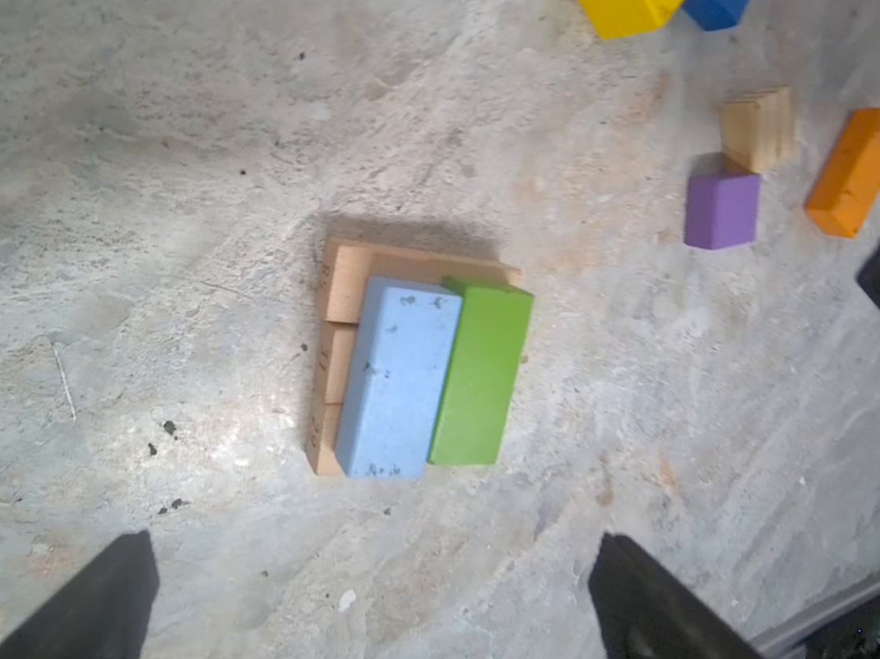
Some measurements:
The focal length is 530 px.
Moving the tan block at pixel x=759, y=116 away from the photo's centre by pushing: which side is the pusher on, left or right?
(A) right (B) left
B
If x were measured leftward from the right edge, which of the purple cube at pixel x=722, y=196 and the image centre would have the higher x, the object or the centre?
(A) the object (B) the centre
B
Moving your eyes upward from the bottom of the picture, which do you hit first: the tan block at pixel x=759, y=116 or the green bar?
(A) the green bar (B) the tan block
A
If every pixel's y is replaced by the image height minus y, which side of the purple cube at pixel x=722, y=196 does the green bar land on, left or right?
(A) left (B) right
A
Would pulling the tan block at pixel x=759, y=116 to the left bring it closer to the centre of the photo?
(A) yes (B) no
A
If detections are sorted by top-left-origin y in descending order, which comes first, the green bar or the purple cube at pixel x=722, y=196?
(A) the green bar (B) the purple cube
A
